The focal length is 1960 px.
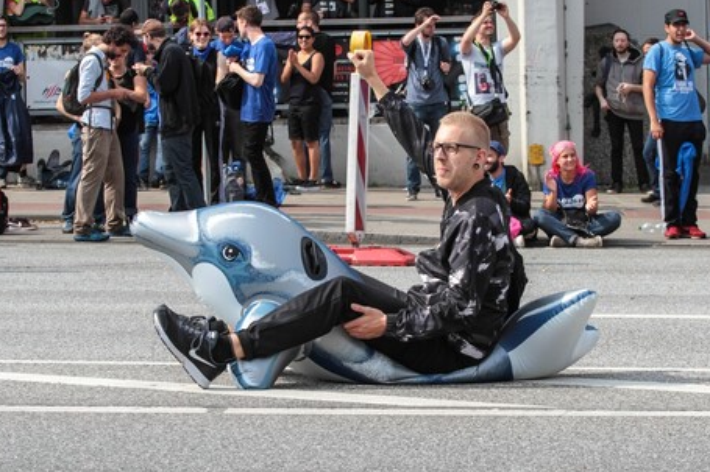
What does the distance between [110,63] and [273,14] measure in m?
6.49

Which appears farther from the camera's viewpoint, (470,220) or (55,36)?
(55,36)

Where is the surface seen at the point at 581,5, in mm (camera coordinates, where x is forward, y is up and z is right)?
(22989, 2708, 2653)

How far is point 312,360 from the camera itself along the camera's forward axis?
8866 millimetres

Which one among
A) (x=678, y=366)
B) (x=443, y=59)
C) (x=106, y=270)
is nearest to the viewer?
(x=678, y=366)

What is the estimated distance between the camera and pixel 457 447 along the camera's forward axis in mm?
7488

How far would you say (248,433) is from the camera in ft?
25.5

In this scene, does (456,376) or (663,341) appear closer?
(456,376)

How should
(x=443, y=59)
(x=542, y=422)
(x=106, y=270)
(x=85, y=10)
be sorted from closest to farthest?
(x=542, y=422) → (x=106, y=270) → (x=443, y=59) → (x=85, y=10)

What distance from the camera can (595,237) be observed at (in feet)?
56.3

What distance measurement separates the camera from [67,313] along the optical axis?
12.0 meters

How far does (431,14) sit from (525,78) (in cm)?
268

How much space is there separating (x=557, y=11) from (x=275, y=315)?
14.9m

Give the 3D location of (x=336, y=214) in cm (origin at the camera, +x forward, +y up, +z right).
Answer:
(1998, 22, -19)

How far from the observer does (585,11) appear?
24.9m

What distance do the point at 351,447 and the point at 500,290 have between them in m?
1.44

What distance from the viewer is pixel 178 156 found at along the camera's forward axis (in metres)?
17.6

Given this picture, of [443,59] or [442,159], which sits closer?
[442,159]

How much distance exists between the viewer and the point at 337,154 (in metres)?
23.5

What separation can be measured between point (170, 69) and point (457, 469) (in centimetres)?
1077

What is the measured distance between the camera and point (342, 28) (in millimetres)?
23419

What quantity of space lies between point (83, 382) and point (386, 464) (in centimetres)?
232

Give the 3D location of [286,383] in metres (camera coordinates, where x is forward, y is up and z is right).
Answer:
(8.98, -0.68, -0.31)
